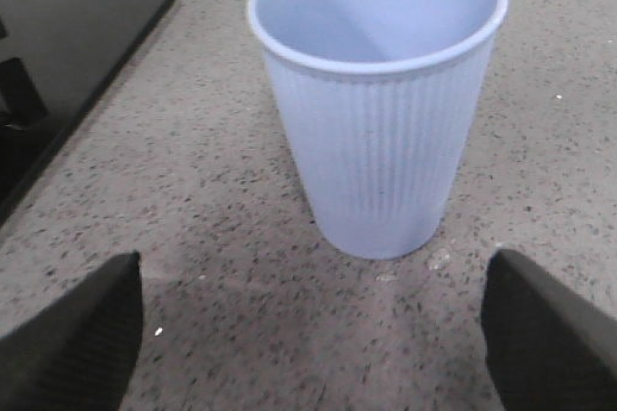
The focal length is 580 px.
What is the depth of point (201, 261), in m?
0.250
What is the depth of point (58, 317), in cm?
8.7
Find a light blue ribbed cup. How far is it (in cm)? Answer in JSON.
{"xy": [376, 27], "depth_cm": 21.8}
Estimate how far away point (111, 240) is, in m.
0.263
